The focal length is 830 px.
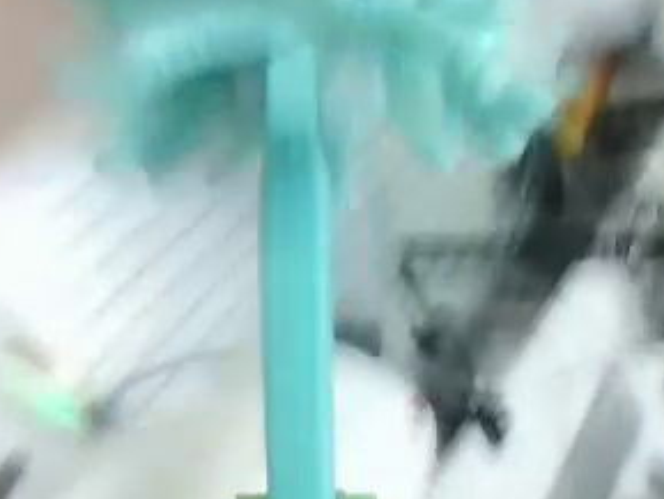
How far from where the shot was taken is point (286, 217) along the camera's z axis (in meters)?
0.122

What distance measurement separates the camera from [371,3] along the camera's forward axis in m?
0.124

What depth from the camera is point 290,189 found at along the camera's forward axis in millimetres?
122

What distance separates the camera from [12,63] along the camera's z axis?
511mm

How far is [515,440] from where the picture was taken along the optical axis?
0.819 m

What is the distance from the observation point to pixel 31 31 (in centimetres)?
52.2

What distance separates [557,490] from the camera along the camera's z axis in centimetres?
86.2
